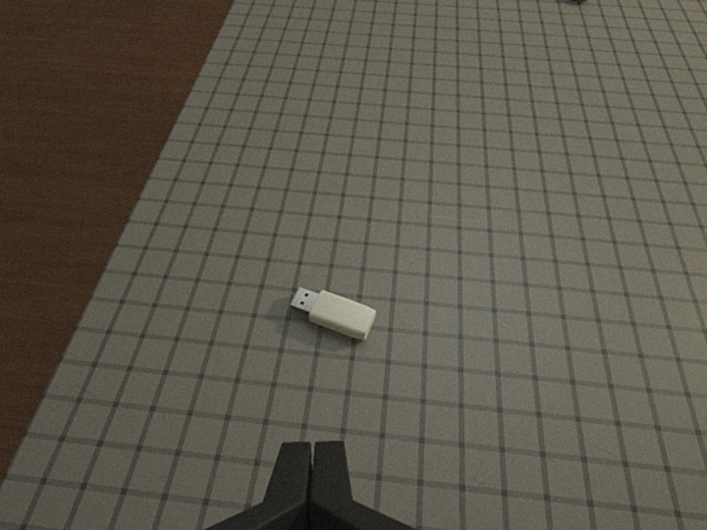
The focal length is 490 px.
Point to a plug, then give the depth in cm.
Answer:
(335,312), 25.1 cm

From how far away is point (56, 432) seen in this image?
0.738 feet

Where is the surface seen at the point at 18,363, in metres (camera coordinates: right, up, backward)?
(-0.726, -0.214, -1.062)

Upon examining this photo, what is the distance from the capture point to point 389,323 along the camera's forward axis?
0.845 ft

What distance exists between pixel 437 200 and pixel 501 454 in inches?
6.01

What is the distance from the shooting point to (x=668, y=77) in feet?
1.24

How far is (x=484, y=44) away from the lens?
0.40 metres

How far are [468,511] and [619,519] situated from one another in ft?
0.21

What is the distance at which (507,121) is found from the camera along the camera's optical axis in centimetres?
34.9

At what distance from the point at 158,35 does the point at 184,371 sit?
1.88 meters

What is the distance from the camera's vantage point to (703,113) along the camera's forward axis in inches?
13.97

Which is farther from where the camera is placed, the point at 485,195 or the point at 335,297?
the point at 485,195

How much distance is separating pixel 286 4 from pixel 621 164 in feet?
1.02

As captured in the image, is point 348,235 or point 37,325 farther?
point 37,325

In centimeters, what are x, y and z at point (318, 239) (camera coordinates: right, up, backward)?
(-2.1, 1.5, -28.8)

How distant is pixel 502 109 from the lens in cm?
35.6

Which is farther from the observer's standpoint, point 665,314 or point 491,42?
point 491,42

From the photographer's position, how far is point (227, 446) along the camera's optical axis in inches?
8.74
